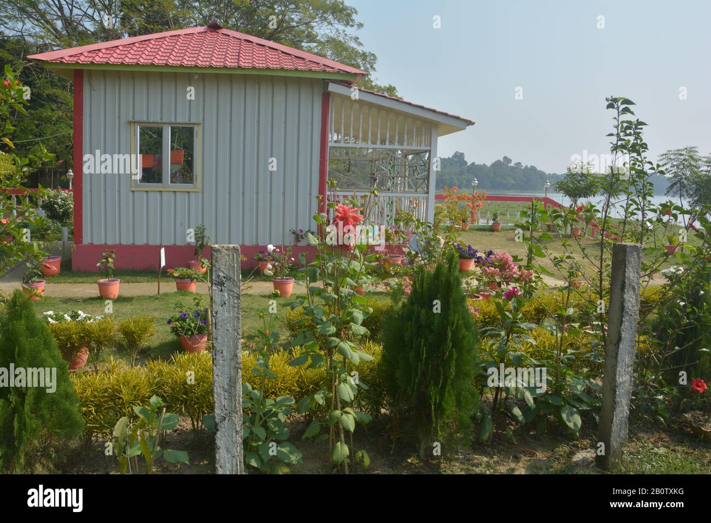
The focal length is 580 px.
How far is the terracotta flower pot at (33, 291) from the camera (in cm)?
418.4
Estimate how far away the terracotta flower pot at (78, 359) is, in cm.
569.1
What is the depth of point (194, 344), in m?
6.027
